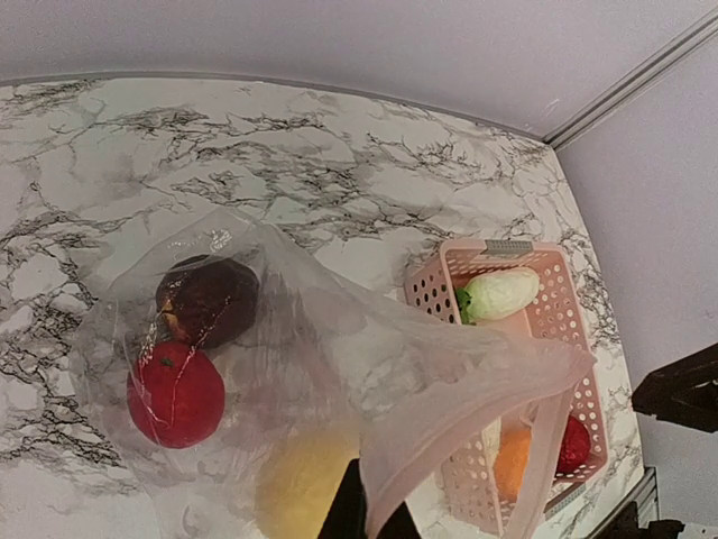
Give the range difference of pixel x=490, y=97 relative to pixel x=287, y=366.
Answer: 10.2 inches
So how far away from us is pixel x=604, y=495 in this picture?
Answer: 18.0 inches
How far is pixel x=129, y=88 from me, looking through this camera?
Answer: 13.3 inches
